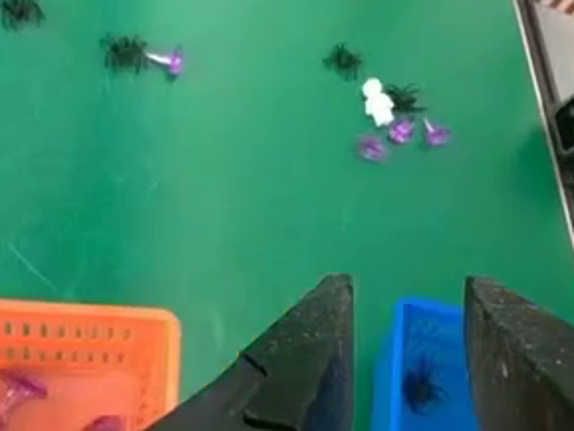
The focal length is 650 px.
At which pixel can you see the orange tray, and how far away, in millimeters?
[10, 364], 309 millimeters

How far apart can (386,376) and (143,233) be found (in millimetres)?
154

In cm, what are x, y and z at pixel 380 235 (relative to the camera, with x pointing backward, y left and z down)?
(-41.4, -6.1, 1.3)

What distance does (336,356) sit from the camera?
77mm

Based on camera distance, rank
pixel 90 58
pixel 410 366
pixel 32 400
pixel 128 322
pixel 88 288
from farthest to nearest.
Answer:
pixel 90 58 → pixel 410 366 → pixel 88 288 → pixel 32 400 → pixel 128 322

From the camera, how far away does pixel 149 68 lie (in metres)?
0.42

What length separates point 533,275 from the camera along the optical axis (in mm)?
440

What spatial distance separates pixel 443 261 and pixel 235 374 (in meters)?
0.37

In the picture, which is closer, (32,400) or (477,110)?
(32,400)

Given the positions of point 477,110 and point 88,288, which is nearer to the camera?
point 88,288

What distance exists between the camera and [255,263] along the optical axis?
0.38 meters

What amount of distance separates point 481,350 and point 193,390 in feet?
0.88

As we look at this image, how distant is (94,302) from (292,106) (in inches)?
7.24

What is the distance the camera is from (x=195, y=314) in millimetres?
357

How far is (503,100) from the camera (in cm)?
50.9

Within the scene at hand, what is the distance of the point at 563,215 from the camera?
0.47 metres

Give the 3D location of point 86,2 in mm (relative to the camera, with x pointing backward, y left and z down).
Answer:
(-425, 129, -138)

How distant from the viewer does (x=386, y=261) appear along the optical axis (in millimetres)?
408
